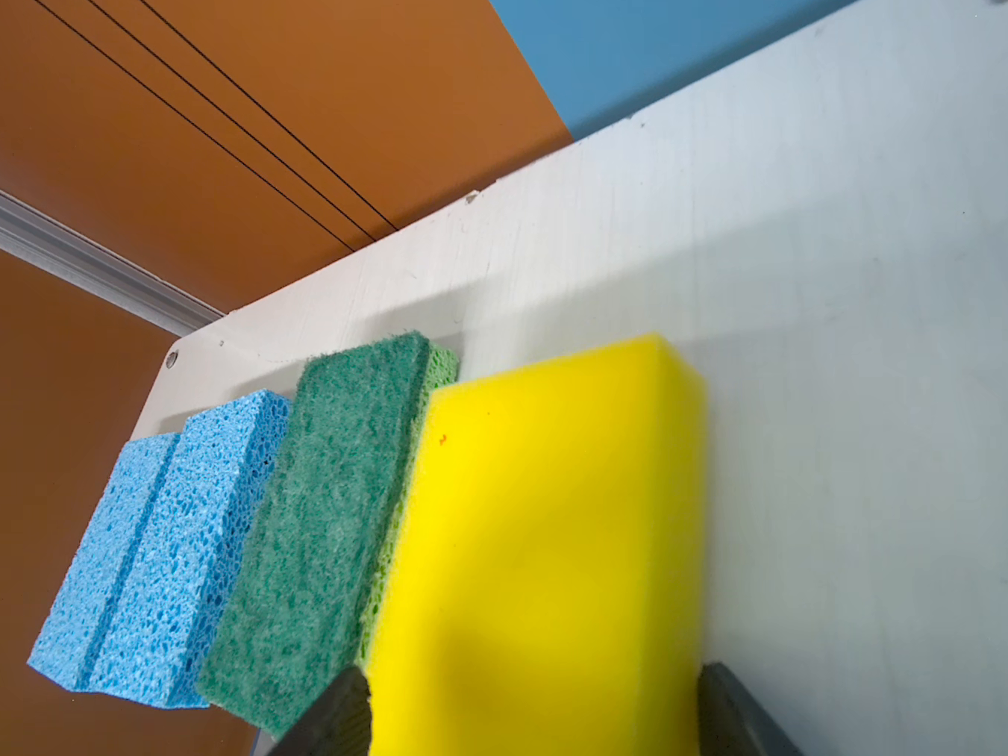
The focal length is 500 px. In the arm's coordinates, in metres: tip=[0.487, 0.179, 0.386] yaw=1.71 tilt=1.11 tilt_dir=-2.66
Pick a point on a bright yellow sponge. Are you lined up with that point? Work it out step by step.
Bright yellow sponge: at (530, 672)
Going straight down, the gripper lands at: (525, 692)
Offset right in the picture ≈ 0.002 m
Offset up in the picture ≈ 0.003 m
Picture right, in the arm's axes = (cos(yaw), sin(yaw)) = (cos(1.71), sin(1.71)) = (-0.139, 0.990)
Picture up, in the arm's axes = (-sin(yaw), cos(yaw)) = (-0.990, -0.139)
Move = offset right * picture right + offset up * picture up = 0.002 * (-0.139, 0.990) + 0.003 * (-0.990, -0.139) = (-0.003, 0.002) m
New position = tip + move = (0.487, 0.179) + (-0.003, 0.002) = (0.484, 0.181) m
Distance to move = sqrt((-0.003)^2 + 0.002^2) = 0.004 m
Lined up (within 0.02 m)? 0.004 < 0.02, so yes
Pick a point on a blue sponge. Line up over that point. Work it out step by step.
Blue sponge: at (183, 575)
Going straight down, the gripper lands at: (525, 692)
Offset right in the picture ≈ -0.176 m
Offset up in the picture ≈ 0.046 m
Picture right, in the arm's axes = (cos(yaw), sin(yaw)) = (cos(1.71), sin(1.71)) = (-0.139, 0.990)
Picture up, in the arm's axes = (-sin(yaw), cos(yaw)) = (-0.990, -0.139)
Move = offset right * picture right + offset up * picture up = -0.176 * (-0.139, 0.990) + 0.046 * (-0.990, -0.139) = (-0.021, -0.181) m
New position = tip + move = (0.487, 0.179) + (-0.021, -0.181) = (0.466, -0.002) m
Distance to move = sqrt((-0.021)^2 + (-0.181)^2) = 0.182 m
Already lined up (within 0.02 m)? 0.182 >= 0.02, so no
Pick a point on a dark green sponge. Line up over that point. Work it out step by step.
Dark green sponge: at (287, 640)
Going straight down, the gripper lands at: (525, 692)
Offset right in the picture ≈ -0.088 m
Offset up in the picture ≈ 0.015 m
Picture right, in the arm's axes = (cos(yaw), sin(yaw)) = (cos(1.71), sin(1.71)) = (-0.139, 0.990)
Picture up, in the arm's axes = (-sin(yaw), cos(yaw)) = (-0.990, -0.139)
Move = offset right * picture right + offset up * picture up = -0.088 * (-0.139, 0.990) + 0.015 * (-0.990, -0.139) = (-0.003, -0.089) m
New position = tip + move = (0.487, 0.179) + (-0.003, -0.089) = (0.484, 0.090) m
Distance to move = sqrt((-0.003)^2 + (-0.089)^2) = 0.089 m
Already lined up (within 0.02 m)? 0.089 >= 0.02, so no
